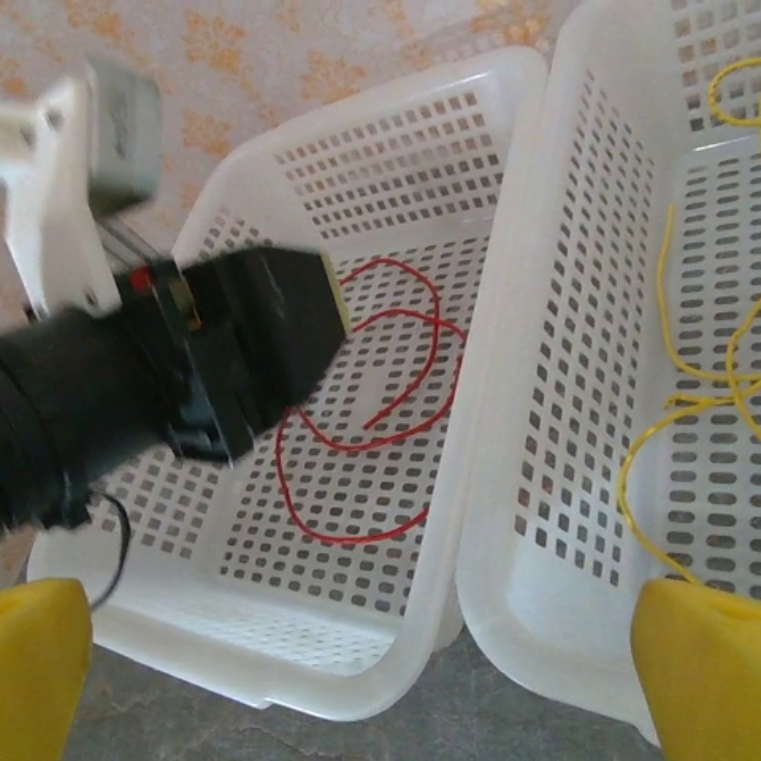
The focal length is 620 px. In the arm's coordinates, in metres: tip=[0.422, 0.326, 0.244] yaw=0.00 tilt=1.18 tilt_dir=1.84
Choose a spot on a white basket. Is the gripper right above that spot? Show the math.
White basket: at (552, 566)
Spot straight below the gripper: (589, 711)
Offset right in the image ≈ -0.012 m
Offset up in the image ≈ 0.053 m
Image right, in the arm's axes = (cos(yaw), sin(yaw)) = (cos(0.00), sin(0.00)) = (1.000, 0.000)
Image up, in the arm's axes = (-sin(yaw), cos(yaw)) = (0.000, 1.000)
Move = offset right × image right + offset up × image up = -0.012 × (1.000, 0.000) + 0.053 × (0.000, 1.000) = (-0.012, 0.053) m
New position = tip + move = (0.422, 0.326) + (-0.012, 0.053) = (0.410, 0.379) m
Length of the move = √((-0.012)² + 0.053²) = 0.054 m
Lined up (within 0.02 m)? 0.054 ≥ 0.02, so no
